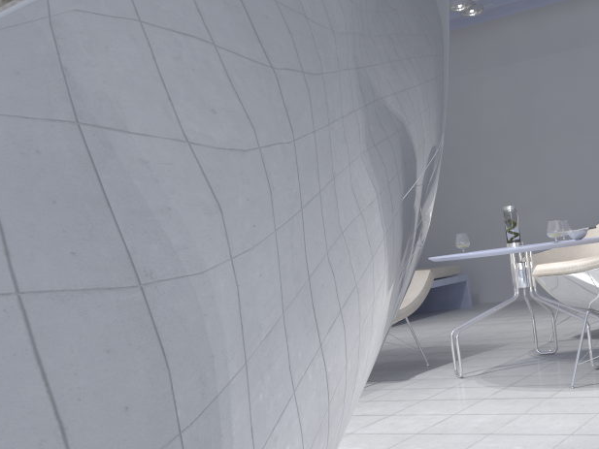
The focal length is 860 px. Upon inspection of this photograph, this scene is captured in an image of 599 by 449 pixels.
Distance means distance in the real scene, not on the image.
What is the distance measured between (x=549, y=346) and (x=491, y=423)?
176cm

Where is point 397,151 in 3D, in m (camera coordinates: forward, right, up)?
(0.36, 0.04, 0.03)

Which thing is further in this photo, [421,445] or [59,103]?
[421,445]

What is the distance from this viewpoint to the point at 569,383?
3.19m

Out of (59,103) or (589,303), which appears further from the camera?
(589,303)

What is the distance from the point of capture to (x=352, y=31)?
28 centimetres

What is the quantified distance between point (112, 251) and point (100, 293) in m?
0.01

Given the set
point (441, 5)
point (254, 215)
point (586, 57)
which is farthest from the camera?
point (586, 57)

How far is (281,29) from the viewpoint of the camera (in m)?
0.25

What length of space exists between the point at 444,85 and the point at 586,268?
266cm

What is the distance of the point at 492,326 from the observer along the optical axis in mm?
5693

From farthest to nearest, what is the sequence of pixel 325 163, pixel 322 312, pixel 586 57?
pixel 586 57
pixel 322 312
pixel 325 163

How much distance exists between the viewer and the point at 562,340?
446 cm

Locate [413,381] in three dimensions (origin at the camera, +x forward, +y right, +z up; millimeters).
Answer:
(3746, 501, -694)

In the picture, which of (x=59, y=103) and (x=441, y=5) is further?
(x=441, y=5)

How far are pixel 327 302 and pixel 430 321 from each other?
21.2ft

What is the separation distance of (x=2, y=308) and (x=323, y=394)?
0.72 ft

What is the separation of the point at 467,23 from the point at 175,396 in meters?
7.59

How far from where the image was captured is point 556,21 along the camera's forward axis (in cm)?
749

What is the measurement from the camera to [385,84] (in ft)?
1.04

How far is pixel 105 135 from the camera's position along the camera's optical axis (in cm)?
22

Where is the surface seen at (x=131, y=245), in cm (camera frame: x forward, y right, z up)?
(24, -5, -1)

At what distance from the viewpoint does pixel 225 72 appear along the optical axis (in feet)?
0.79
